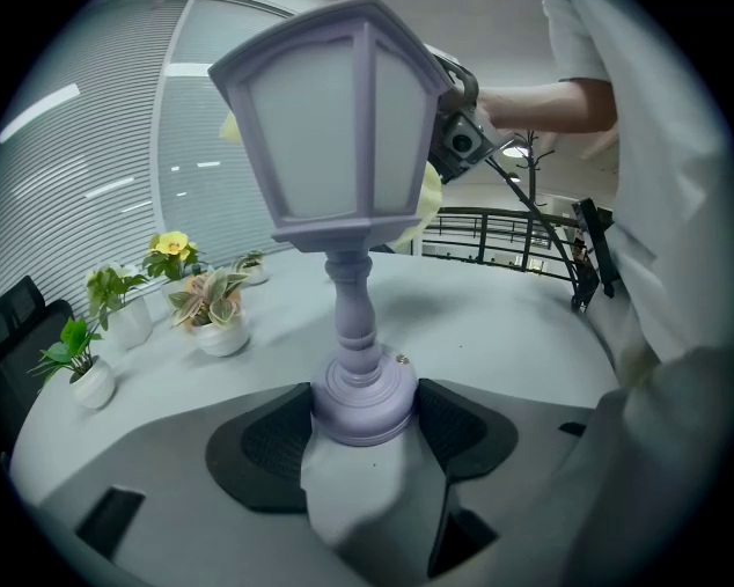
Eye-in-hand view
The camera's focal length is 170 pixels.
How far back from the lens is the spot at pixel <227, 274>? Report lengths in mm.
154 mm

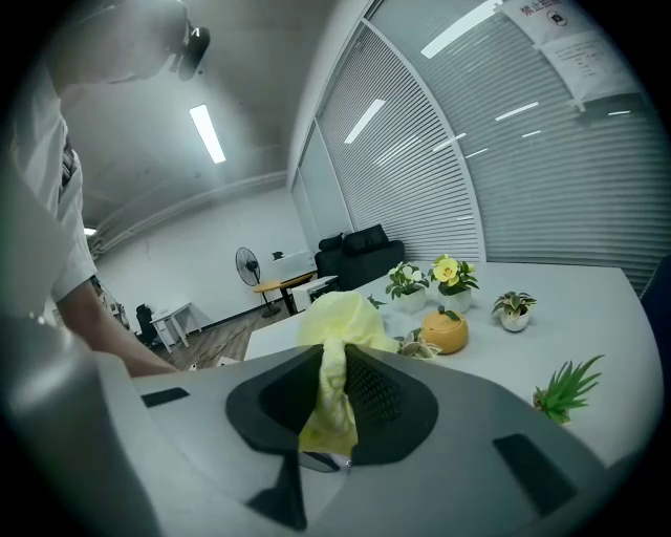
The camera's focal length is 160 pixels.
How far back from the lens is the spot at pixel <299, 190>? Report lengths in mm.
2881 mm

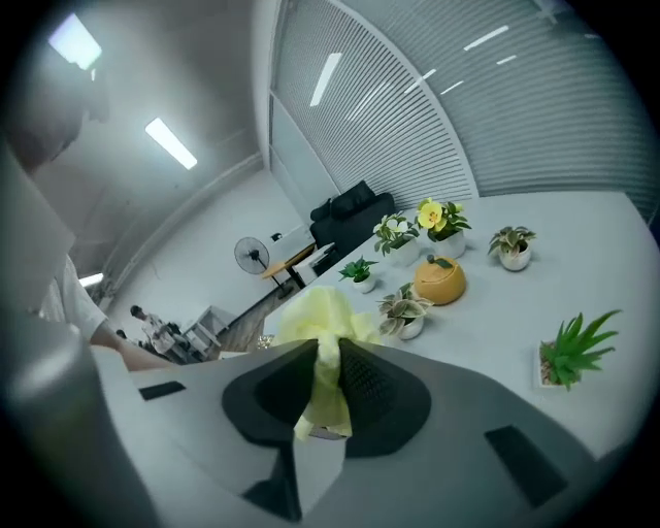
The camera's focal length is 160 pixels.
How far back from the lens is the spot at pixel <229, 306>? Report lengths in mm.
3378 mm

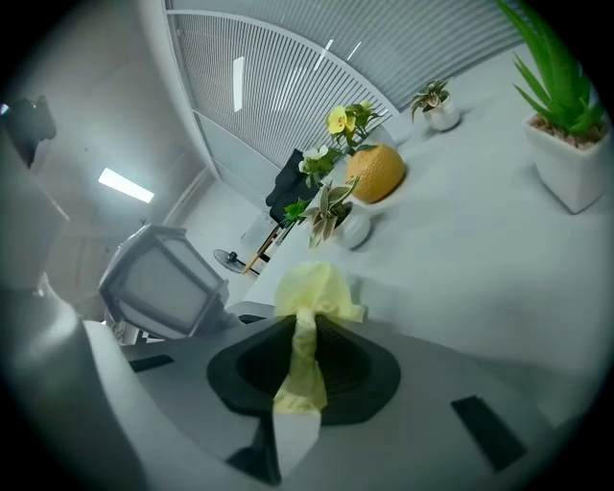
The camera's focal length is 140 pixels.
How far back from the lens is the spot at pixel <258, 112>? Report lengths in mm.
819 mm

